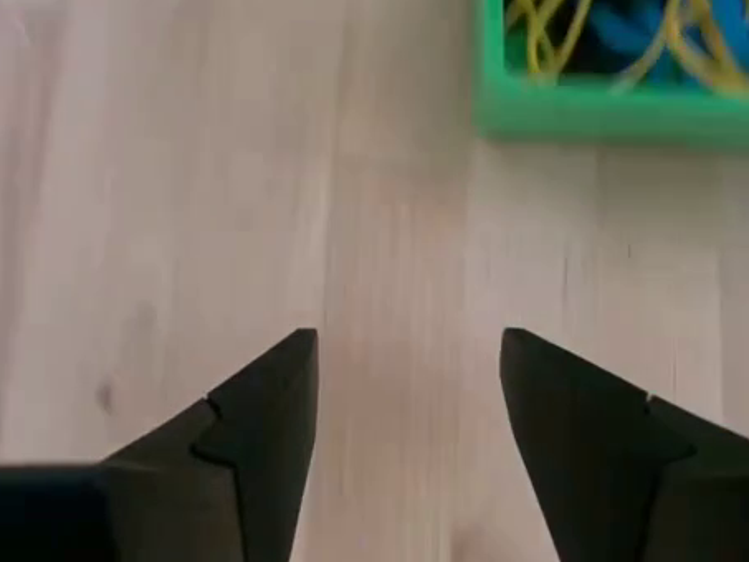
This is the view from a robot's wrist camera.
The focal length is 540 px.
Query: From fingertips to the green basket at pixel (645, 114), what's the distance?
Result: About 11.4 cm from the green basket at pixel (645, 114).
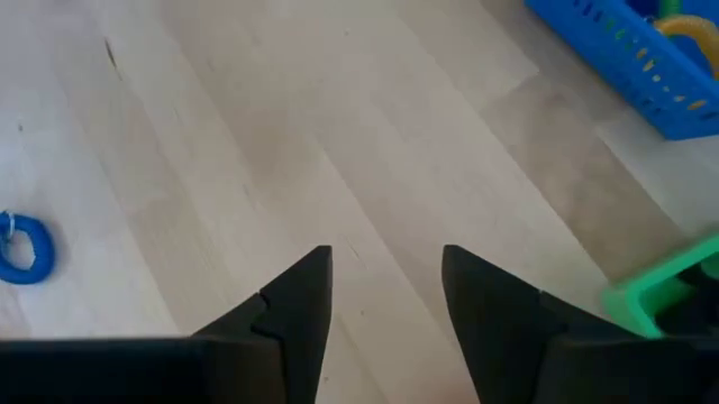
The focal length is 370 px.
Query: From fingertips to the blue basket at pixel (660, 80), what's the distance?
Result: About 17.5 cm from the blue basket at pixel (660, 80).
